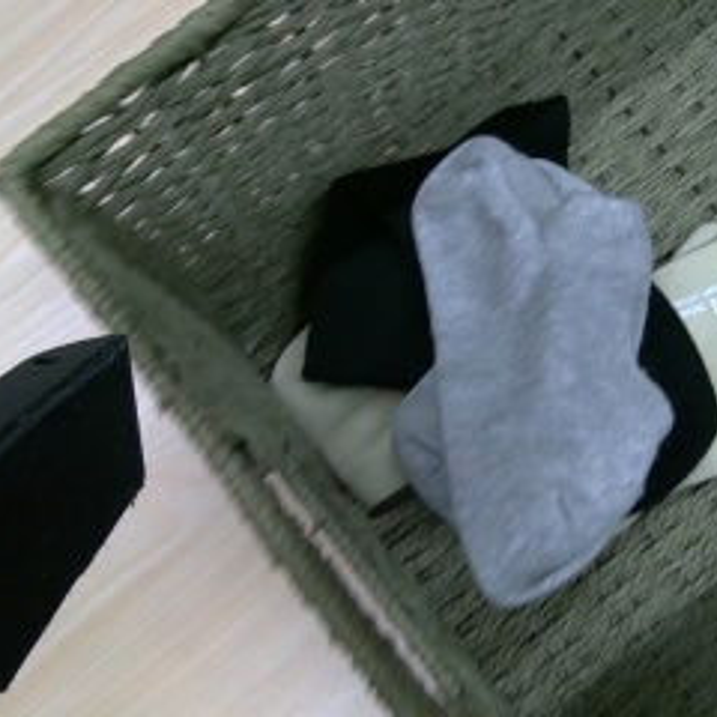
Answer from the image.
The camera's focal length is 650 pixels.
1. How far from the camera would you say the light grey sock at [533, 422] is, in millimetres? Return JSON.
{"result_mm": 166}
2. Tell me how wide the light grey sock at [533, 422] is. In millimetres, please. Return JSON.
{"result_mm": 64}
